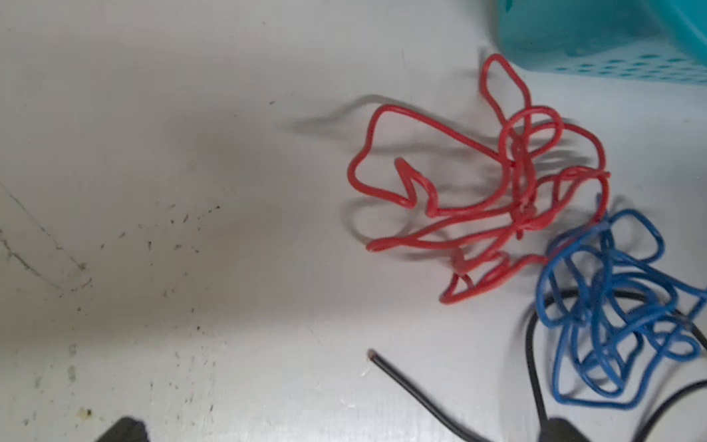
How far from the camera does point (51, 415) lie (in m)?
0.15

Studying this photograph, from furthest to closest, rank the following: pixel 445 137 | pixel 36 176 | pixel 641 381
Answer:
pixel 641 381, pixel 445 137, pixel 36 176

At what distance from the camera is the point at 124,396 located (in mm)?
156

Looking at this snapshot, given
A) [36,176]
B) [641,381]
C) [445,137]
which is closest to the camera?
[36,176]

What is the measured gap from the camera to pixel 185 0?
0.533 ft

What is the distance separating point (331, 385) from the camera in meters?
0.17

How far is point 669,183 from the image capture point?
8.45 inches

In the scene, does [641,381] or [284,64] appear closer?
[284,64]

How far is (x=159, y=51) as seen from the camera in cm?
16.0

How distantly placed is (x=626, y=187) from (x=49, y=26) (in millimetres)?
246

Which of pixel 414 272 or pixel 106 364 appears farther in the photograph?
pixel 414 272

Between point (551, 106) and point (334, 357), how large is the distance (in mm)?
139

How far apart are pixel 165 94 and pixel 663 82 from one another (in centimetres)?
22.7

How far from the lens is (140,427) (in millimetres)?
92

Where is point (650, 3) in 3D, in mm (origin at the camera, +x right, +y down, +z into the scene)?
(60, -41, 88)

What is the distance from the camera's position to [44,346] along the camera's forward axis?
0.493 feet

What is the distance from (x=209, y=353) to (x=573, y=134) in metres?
0.18

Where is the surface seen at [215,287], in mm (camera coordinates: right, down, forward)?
(-51, 22, 164)

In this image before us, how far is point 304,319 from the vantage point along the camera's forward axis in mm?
172

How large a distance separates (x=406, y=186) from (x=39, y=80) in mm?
139

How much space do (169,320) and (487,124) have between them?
147 millimetres

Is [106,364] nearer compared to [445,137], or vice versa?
[106,364]

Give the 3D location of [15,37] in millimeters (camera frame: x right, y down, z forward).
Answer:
(-118, -60, 149)
